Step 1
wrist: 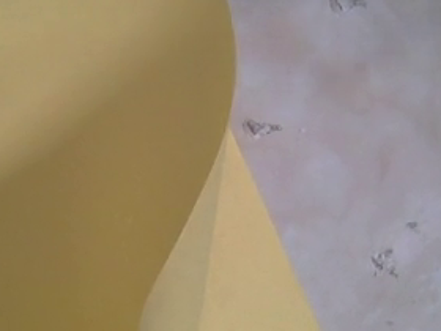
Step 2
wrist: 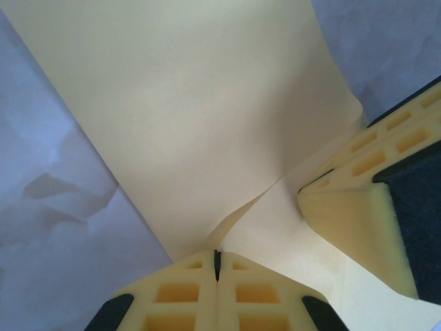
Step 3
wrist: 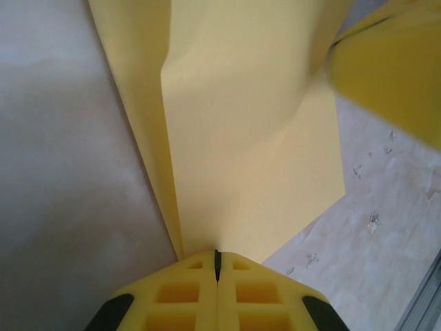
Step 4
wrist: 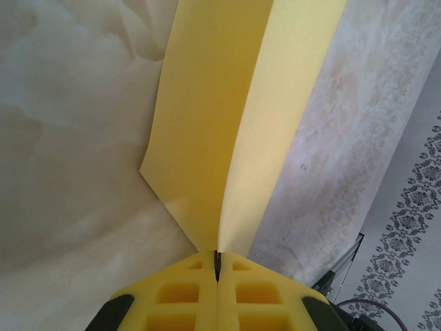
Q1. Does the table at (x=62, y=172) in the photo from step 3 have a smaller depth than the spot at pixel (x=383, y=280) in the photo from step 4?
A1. Yes.

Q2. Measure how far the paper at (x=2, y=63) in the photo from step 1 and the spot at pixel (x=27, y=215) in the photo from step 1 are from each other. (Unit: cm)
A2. 3.6 cm.

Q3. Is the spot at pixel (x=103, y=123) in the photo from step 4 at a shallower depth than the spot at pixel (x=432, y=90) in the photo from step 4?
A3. Yes.

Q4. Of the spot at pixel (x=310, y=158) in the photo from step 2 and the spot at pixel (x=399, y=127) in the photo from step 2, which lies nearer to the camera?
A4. The spot at pixel (x=399, y=127) in the photo from step 2.

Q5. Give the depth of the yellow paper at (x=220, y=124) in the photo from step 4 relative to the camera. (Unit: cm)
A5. 7.9 cm.

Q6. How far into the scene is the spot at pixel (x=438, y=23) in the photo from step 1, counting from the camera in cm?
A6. 21.6 cm.

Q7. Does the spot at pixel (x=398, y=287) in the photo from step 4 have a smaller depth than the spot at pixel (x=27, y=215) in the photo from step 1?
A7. No.

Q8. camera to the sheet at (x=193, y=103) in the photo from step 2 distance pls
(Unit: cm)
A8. 9.7 cm.

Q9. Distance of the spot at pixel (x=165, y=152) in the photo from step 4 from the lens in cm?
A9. 9.1 cm.

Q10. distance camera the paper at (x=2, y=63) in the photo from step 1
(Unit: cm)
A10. 14.1 cm.

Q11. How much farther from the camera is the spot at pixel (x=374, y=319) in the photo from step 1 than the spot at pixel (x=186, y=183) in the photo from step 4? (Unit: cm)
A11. 9.6 cm.

